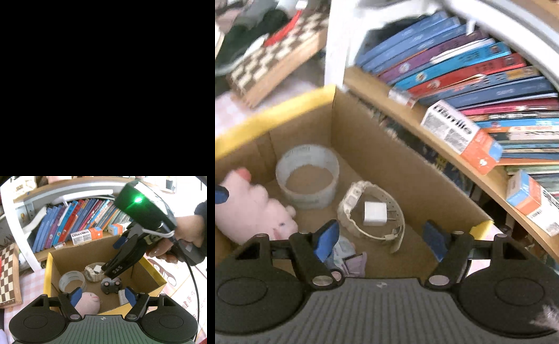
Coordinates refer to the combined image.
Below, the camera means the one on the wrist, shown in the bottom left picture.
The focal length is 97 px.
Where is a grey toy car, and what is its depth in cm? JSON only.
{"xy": [111, 286], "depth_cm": 25.6}
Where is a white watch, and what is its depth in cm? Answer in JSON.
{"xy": [90, 274], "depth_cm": 28.7}
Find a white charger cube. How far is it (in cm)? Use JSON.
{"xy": [97, 268], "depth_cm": 32.3}
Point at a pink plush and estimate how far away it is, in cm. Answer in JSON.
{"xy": [88, 303], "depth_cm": 20.8}
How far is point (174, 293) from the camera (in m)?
0.253
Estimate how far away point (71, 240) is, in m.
0.444
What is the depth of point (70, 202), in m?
0.339
